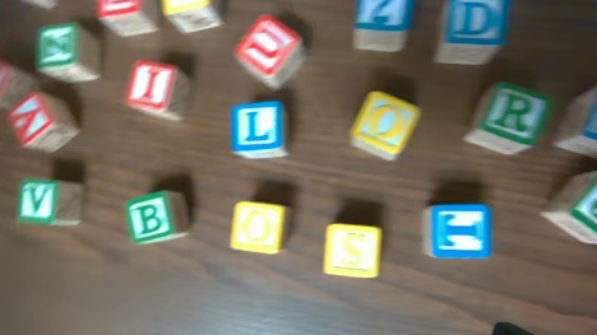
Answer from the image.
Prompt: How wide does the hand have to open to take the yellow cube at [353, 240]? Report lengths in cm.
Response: ~3.1 centimetres.

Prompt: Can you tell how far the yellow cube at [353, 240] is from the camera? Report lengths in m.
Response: ~0.246 metres.

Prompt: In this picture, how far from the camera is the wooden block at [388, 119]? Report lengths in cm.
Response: ~24.3 centimetres.

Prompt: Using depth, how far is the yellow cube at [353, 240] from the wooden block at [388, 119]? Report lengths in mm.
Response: ~74 millimetres.

